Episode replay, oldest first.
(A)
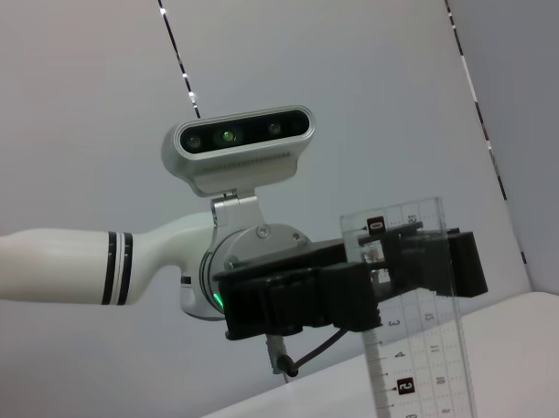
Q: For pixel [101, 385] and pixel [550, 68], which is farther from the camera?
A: My answer is pixel [101, 385].
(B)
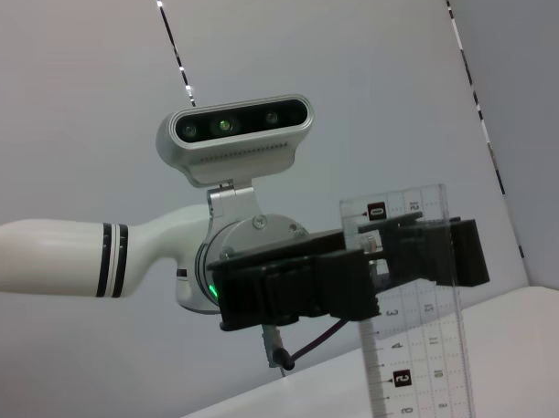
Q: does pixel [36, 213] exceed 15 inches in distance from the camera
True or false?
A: True.
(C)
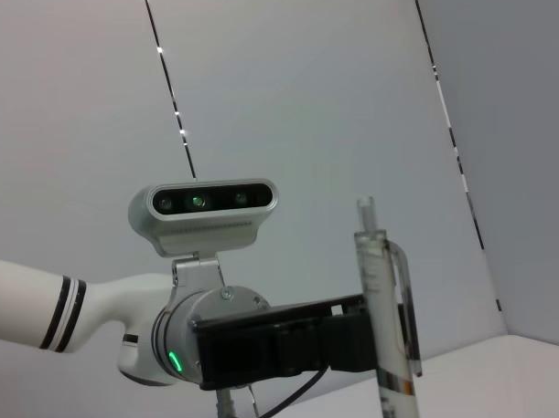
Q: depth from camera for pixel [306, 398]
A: Looks like 31.9 inches.
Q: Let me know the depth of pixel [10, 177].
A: Approximately 29.3 inches.
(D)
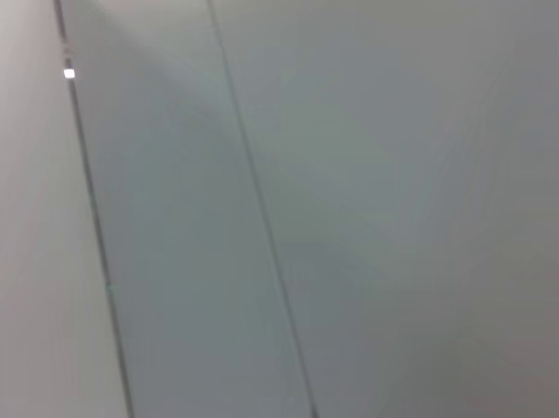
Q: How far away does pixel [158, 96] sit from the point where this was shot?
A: Maybe 31.8 inches.
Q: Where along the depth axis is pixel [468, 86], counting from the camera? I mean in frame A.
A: Maybe 33.2 inches.
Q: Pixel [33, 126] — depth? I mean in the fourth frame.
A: About 37.1 inches.
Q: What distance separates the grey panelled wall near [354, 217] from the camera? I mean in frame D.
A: 21.9 inches or so.
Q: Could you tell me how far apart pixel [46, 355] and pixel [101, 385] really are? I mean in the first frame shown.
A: Roughly 3.3 inches in a straight line.
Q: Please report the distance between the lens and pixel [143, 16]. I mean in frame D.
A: That's 32.8 inches.
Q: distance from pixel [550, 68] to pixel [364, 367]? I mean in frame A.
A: Around 17.8 inches.
